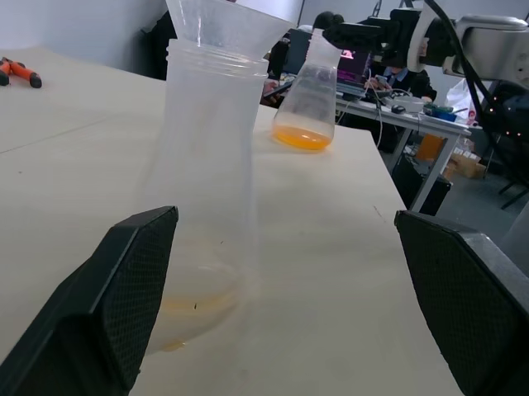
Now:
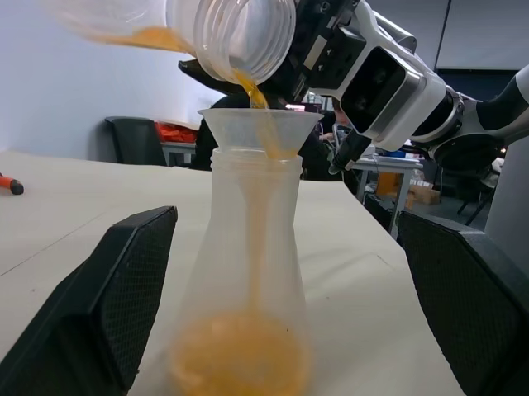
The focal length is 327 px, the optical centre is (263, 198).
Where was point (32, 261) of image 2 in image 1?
[29, 149]
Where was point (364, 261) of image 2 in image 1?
[361, 212]
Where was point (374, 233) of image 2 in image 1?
[384, 187]
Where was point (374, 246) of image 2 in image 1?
[379, 200]
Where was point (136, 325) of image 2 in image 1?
on the gripper
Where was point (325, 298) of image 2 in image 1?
[305, 238]
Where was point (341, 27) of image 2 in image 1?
out of view
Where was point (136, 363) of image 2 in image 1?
on the gripper
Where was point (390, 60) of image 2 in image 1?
out of view
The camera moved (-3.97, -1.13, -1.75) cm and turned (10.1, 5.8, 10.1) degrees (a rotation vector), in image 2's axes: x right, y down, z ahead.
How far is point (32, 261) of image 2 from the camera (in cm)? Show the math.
Match in image 1: (29, 149)
Lens distortion: small
Without the rotation = (29, 149) rotated by (-10.1, -5.8, -10.1) degrees = (-25, 253)
Parallax in x = -25 - 32 = -57 px
Pixels from centre = -25 - 263 = -288 px
Depth = (focal length * move right - pixels from centre * move ahead) / parallax = (327 * (-3.97) - (-288) * (-1.75)) / (-57) = (-1298.19 - 504) / (-57) = -1802.19 / (-57) = 31.6 cm
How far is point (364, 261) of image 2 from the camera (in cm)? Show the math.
Match in image 1: (361, 212)
Lens distortion: small
Without the rotation = (361, 212) rotated by (-10.1, -5.8, -10.1) degrees = (333, 255)
Parallax in x = 333 - 364 = -31 px
Pixels from centre = 333 - 263 = 70 px
Depth = (focal length * move right - pixels from centre * move ahead) / parallax = (327 * (-3.97) - 70 * (-1.75)) / (-31) = (-1298.19 - (-122.5)) / (-31) = -1175.69 / (-31) = 37.9 cm
